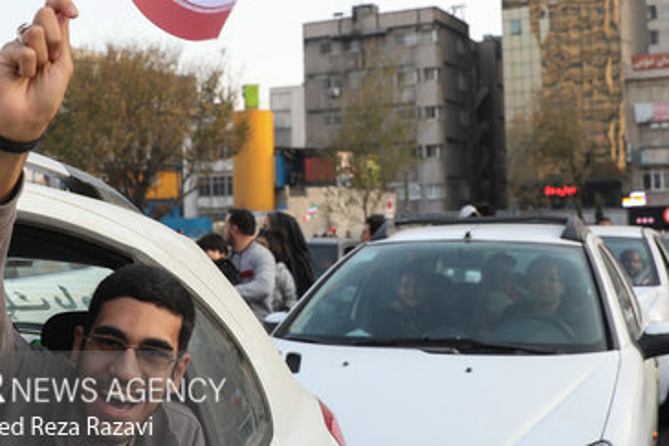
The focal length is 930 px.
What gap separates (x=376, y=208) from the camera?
51041 millimetres

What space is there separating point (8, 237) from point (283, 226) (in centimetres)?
704

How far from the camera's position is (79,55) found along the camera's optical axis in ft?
113

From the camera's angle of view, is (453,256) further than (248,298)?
No

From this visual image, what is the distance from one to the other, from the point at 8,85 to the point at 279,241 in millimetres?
7045

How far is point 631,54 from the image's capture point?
74055 millimetres

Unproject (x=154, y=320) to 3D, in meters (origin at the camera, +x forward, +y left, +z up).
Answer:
(1.76, 0.33, -0.18)

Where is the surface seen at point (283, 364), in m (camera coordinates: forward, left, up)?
(2.31, 0.12, -0.35)

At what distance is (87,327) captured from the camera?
73.3 inches

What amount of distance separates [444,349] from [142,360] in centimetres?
264

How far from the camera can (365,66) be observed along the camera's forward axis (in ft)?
175

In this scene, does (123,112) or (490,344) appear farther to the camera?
(123,112)

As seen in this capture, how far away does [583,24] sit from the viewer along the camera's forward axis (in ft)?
241

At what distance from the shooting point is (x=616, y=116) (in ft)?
228

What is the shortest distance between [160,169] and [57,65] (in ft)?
114

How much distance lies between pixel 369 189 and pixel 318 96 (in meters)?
33.0

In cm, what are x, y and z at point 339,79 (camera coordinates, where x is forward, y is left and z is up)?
(7710, -47, 1197)

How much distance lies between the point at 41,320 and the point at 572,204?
67553 millimetres

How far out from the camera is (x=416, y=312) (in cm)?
460

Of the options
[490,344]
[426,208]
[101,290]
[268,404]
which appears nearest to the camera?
[101,290]

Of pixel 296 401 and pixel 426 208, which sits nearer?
pixel 296 401

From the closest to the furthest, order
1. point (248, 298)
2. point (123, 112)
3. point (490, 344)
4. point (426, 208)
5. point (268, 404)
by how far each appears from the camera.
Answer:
point (268, 404) → point (490, 344) → point (248, 298) → point (123, 112) → point (426, 208)

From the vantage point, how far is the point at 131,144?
34.2 meters
